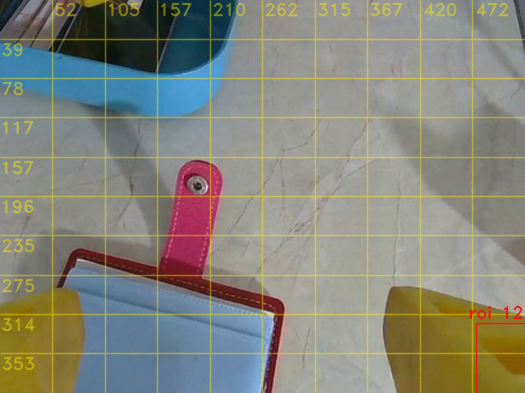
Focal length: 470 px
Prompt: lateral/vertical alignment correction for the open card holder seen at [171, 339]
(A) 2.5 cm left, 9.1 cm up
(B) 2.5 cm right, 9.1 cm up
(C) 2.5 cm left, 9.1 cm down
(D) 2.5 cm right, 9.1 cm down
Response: (C)

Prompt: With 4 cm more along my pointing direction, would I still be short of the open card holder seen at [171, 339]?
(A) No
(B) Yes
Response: (B)

